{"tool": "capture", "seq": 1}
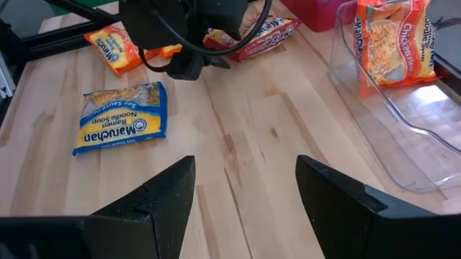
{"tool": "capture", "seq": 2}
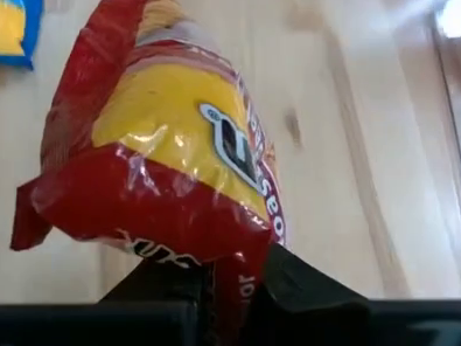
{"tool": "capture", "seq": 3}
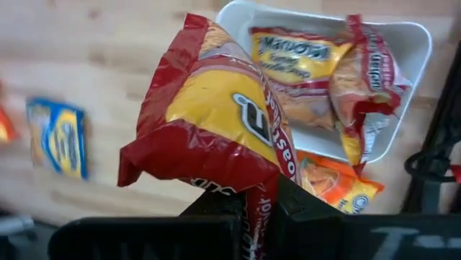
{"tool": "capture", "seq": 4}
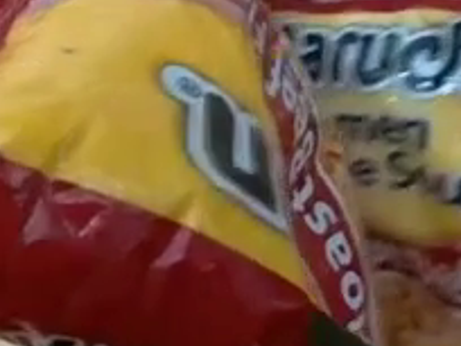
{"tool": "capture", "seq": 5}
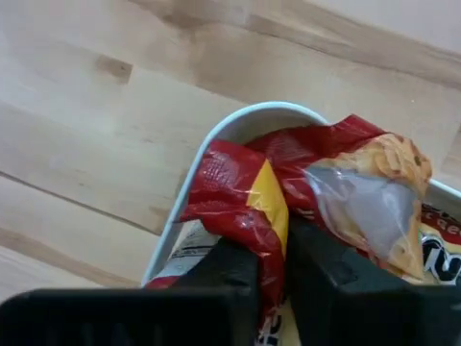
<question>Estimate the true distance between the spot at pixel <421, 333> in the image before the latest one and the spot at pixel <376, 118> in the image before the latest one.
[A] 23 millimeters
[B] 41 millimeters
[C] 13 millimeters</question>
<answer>[B]</answer>
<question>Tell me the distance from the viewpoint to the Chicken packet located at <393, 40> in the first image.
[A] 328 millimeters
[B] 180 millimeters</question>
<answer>[A]</answer>
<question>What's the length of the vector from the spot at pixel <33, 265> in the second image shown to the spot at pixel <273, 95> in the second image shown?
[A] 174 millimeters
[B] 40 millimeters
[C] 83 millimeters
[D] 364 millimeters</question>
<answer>[A]</answer>
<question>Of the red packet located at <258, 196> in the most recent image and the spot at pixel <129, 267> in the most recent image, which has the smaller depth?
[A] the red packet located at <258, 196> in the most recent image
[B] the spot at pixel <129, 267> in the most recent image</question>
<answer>[A]</answer>
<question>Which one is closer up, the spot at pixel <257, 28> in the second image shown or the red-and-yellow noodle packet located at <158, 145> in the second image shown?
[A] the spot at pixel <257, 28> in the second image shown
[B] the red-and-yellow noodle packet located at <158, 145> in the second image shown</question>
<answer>[B]</answer>
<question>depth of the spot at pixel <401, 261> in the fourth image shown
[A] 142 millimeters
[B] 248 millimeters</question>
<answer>[A]</answer>
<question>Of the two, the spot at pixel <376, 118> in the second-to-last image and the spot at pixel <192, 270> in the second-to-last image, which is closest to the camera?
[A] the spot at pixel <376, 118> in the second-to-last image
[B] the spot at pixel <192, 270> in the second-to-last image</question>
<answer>[B]</answer>
